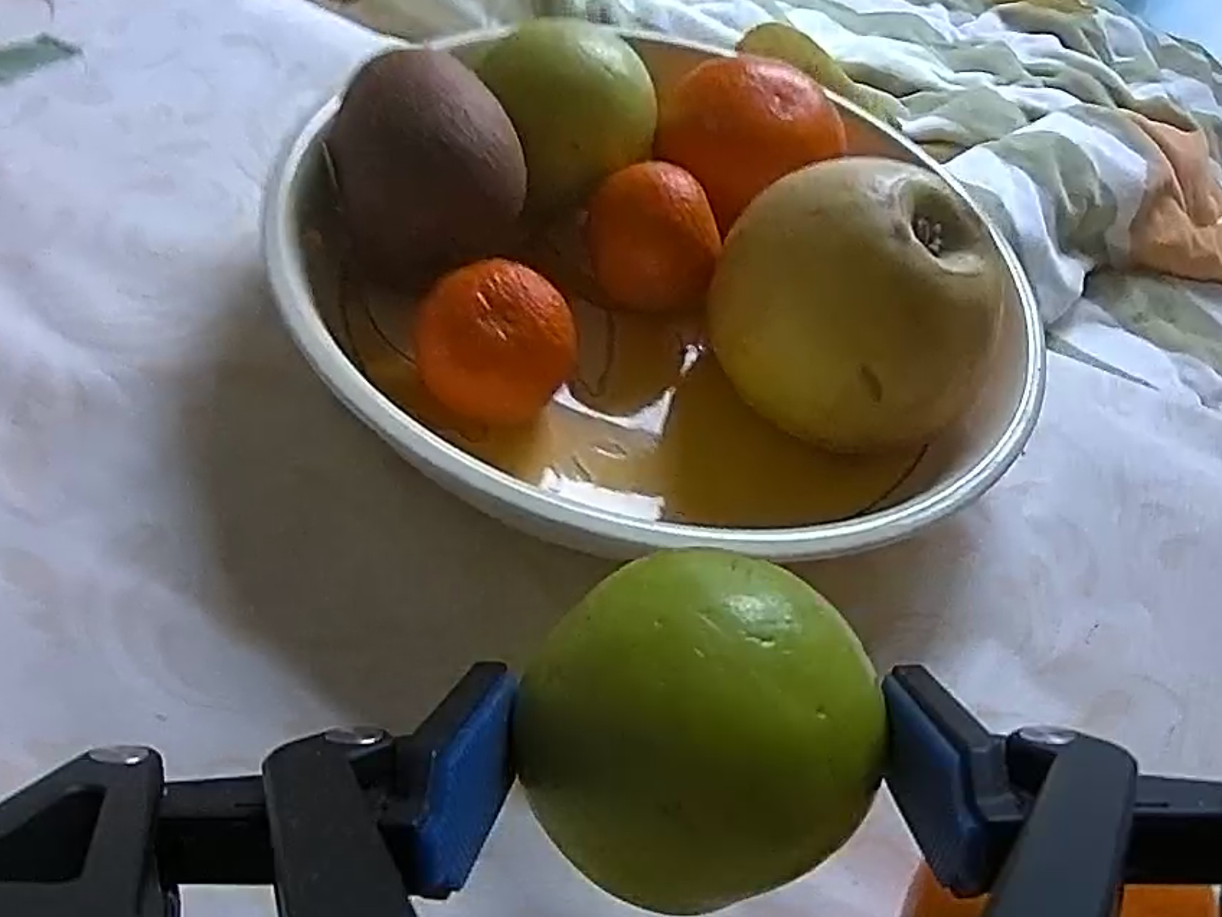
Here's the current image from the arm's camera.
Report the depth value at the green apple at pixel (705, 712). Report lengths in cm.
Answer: Its depth is about 11.6 cm.
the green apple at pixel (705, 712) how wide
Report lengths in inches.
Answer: About 1.8 in.
